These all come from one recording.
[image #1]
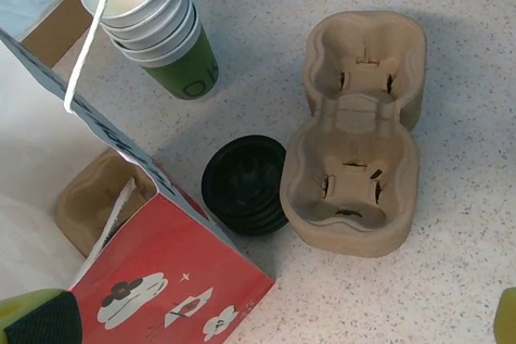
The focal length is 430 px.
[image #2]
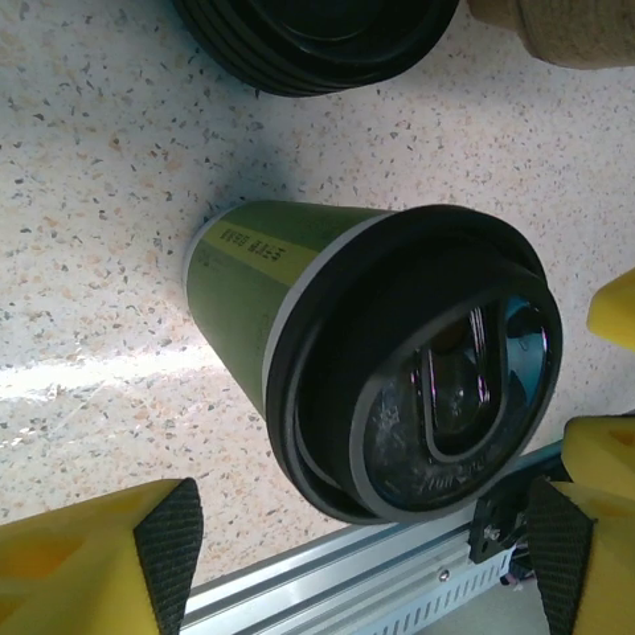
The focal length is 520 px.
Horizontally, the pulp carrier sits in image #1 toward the left.
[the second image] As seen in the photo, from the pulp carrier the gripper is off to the left.
